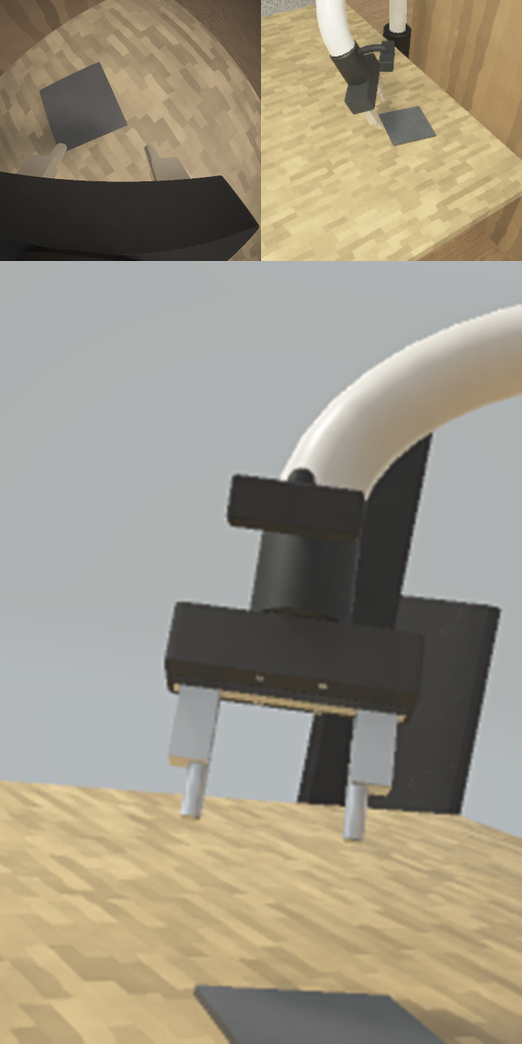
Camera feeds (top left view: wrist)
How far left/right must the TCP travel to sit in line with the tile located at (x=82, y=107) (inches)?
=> 1.6 in to the left, more or less.
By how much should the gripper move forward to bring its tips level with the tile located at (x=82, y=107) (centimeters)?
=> 9.5 cm from the fingertips.
